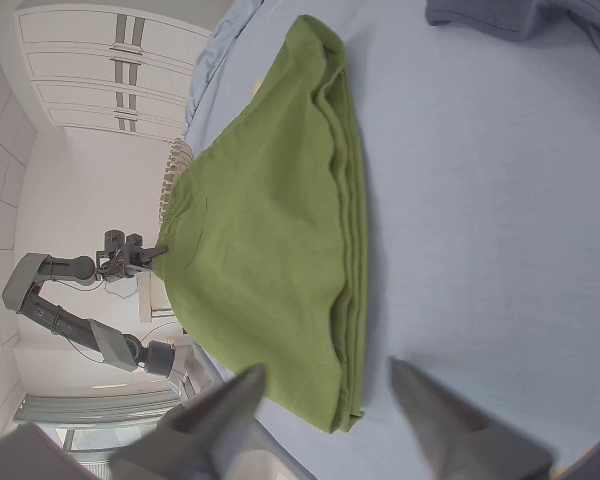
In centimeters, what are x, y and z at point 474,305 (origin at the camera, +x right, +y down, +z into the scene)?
(6.4, 2.3, 6.2)

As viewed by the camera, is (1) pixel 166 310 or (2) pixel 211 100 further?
(1) pixel 166 310

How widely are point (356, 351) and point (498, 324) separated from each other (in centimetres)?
6.5

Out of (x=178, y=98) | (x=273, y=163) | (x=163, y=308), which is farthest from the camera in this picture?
(x=163, y=308)

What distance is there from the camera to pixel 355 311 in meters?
0.099

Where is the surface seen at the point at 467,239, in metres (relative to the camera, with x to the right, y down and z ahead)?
(0.063, -0.001, 0.068)

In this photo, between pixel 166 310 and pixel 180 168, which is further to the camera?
pixel 166 310

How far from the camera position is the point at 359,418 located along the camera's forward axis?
93 millimetres

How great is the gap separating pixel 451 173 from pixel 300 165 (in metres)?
0.100

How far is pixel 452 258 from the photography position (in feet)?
0.235

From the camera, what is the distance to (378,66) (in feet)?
0.354

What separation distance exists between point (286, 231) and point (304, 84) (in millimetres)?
117

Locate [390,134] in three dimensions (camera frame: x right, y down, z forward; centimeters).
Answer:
(4.5, -5.5, 10.0)

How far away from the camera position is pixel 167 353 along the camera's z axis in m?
0.437

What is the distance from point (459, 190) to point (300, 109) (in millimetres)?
128

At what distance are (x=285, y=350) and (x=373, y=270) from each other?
8.7cm

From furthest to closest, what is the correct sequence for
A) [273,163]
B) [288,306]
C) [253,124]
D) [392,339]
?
[253,124], [273,163], [288,306], [392,339]

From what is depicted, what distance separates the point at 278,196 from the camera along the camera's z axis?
0.158 metres

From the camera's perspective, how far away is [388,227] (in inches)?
3.83

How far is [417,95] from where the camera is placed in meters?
0.088

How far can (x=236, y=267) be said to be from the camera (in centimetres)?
20.4

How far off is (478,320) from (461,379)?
25mm
